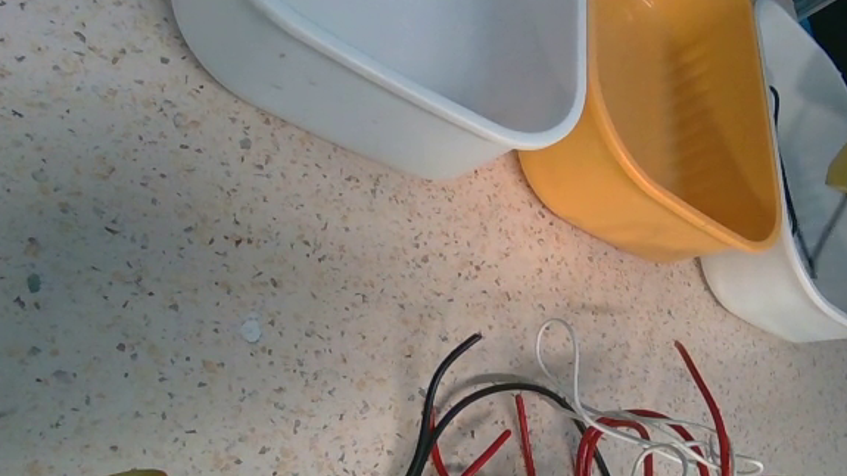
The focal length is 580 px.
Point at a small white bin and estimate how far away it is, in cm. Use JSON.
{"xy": [432, 59], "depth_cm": 28.0}
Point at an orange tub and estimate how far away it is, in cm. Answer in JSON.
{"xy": [672, 171], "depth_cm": 38.2}
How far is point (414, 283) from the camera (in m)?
0.24
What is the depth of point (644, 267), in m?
0.35
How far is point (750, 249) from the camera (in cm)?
29.3
